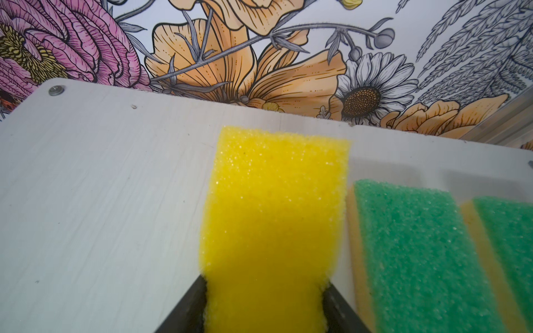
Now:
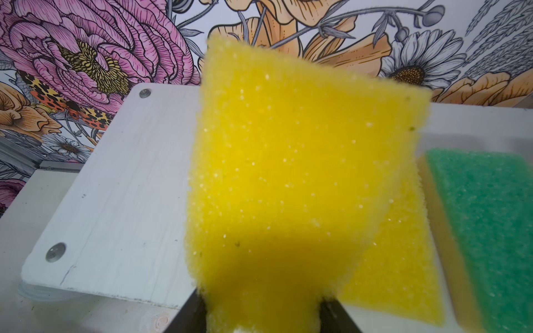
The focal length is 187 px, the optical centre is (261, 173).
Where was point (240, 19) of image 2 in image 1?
[185, 19]
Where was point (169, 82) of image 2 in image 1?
[115, 80]
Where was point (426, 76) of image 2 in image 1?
[382, 98]
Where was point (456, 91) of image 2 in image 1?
[411, 115]
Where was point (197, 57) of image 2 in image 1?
[143, 55]
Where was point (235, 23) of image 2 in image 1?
[180, 23]
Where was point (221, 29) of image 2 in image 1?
[166, 28]
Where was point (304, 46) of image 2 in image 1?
[257, 55]
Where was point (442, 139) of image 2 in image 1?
[380, 167]
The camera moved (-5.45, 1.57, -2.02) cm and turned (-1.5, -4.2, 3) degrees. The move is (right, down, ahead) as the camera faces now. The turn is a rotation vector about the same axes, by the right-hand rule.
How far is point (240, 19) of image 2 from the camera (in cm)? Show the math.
Same point in image 1: (185, 19)
Lens distortion: small, but non-square pixels can throw off triangulation
Estimated depth ≈ 24.1 cm
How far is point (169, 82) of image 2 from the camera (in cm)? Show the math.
Same point in image 1: (115, 80)
Lens distortion: small
With the camera's turn undone = (115, 80) rotated by (1.5, 4.2, -3) degrees = (130, 86)
Parallax in x = 130 - 169 = -39 px
Pixels from centre = 130 - 261 = -131 px
Depth = (focal length * move right - pixels from centre * move ahead) / parallax = (187 * (-5.45) - (-131) * (-2.02)) / (-39) = (-1019.15 - 264.62) / (-39) = -1283.77 / (-39) = 32.9 cm
